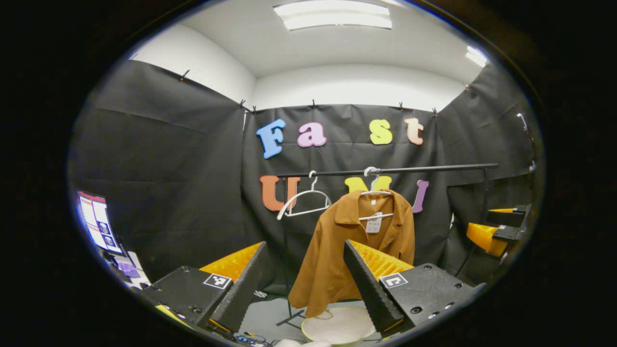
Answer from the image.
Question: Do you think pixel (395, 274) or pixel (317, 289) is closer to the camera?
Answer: Pixel (395, 274) is in front.

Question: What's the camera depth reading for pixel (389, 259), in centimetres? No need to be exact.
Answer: 10 cm.

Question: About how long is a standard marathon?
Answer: A standard marathon is about 42.2 kilometers, or 26.2 miles, long.

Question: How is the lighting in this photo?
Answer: Bright, from overhead ceiling lights.

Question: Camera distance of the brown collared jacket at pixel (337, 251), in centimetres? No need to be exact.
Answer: Looks like 40 cm.

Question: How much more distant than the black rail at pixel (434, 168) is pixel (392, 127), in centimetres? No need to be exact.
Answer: I'd say 66 cm.

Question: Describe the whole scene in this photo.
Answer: A fisheye view shows a space lined with black fabric, with colorful letters fixed to the back wall. A brown jacket and an empty white hanger hang from a dark rail. Two black and yellow gripper fingers reach in from the bottom of the view.

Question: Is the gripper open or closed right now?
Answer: The gripper is open, with a wide gap between its two fingers.

